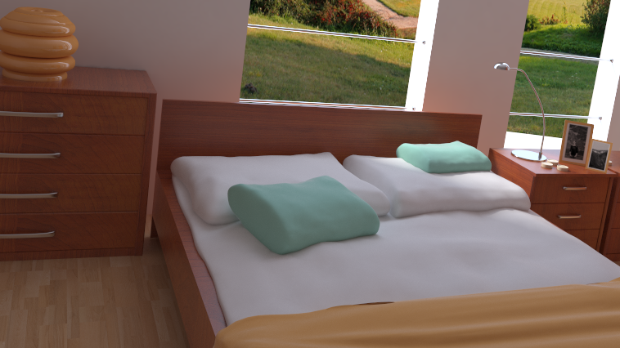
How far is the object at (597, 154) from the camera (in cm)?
321.4
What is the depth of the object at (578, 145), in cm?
328.1
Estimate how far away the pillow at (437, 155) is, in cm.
308.0
